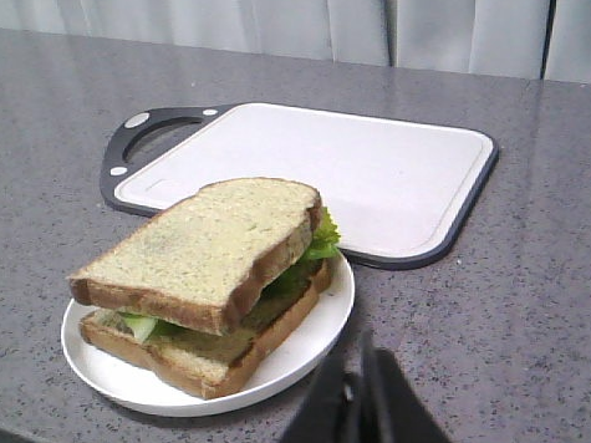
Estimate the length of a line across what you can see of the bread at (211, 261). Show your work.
Real span: about 13.7 cm
Opposite edges: (138, 313), (313, 189)
Span in pixels = sqrt((313 - 138)^2 + (313 - 189)^2) = 214 px
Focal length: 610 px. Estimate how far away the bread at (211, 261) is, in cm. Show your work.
Distance = focal length * real span / span in pixels = 610 * 13.7 / 214 = 39.1 cm
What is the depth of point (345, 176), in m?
0.555
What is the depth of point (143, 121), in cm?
64.4
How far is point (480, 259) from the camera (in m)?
0.452
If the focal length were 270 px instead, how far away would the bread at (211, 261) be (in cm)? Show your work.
Distance = focal length * real span / span in pixels = 270 * 13.7 / 214 = 17.3 cm
